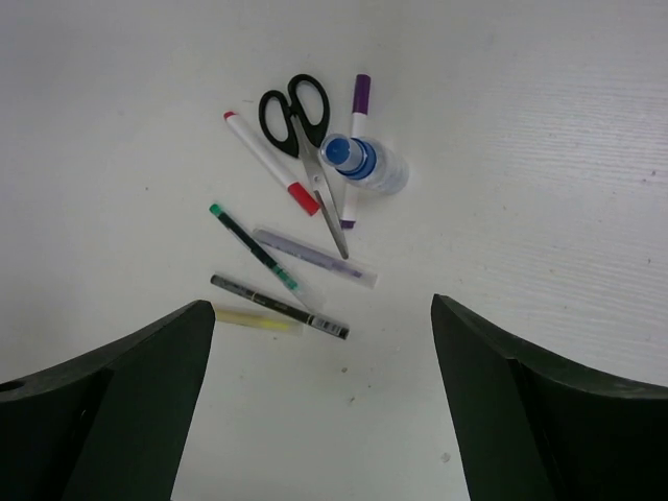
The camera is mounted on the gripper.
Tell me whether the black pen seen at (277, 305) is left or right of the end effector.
left
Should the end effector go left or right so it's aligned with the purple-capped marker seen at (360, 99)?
right
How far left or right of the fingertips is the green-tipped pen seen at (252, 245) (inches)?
2.8 in left
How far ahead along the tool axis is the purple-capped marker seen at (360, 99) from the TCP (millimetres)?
223 mm
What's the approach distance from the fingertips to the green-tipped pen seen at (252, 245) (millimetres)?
164 mm
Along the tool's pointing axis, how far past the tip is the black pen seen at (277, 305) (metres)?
0.122 m
